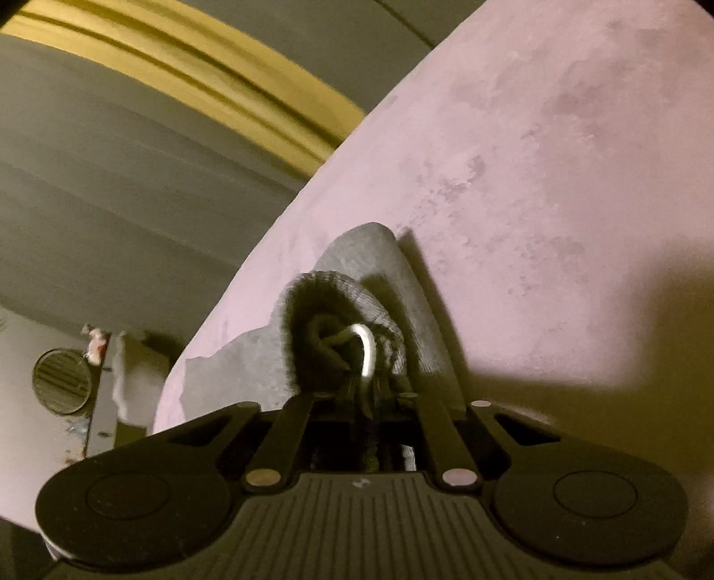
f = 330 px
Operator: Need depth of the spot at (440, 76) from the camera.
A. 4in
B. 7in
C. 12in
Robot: C
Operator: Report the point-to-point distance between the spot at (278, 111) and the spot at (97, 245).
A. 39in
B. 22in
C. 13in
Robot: A
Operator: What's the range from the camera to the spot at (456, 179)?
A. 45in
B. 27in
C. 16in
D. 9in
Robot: D
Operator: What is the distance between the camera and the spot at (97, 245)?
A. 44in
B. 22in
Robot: A
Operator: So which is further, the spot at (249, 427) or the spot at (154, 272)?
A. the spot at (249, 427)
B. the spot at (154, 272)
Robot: B
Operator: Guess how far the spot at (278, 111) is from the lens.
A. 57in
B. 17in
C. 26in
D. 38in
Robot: D
